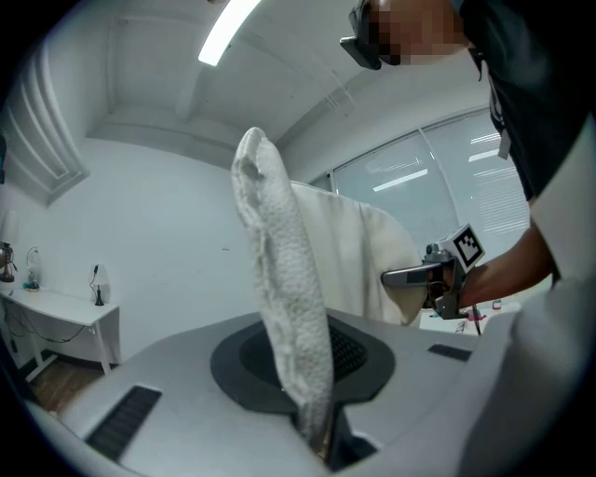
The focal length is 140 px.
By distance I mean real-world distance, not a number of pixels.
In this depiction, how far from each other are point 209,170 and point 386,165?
7.181 feet

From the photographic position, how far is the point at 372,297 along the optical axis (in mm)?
169

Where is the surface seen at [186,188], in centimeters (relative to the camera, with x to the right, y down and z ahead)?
(-136.3, -61.0, 140.1)

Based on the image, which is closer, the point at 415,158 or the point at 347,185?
the point at 415,158

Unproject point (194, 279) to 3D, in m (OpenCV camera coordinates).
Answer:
(-1.161, 0.463, 1.327)

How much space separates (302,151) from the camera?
2.243m

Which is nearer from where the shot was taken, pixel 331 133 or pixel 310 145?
pixel 331 133

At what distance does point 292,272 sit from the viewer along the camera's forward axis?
81 millimetres

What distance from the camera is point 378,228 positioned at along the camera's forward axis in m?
0.214

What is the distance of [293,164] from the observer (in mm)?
2372

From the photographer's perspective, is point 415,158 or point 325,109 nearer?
point 415,158

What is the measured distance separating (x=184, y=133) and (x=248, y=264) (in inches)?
87.21

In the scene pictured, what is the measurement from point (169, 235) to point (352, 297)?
181.7cm

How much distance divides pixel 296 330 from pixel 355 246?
13.8 cm

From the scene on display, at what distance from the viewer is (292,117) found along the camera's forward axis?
1.965m

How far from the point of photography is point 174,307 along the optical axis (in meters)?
1.115

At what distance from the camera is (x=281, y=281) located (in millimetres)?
79
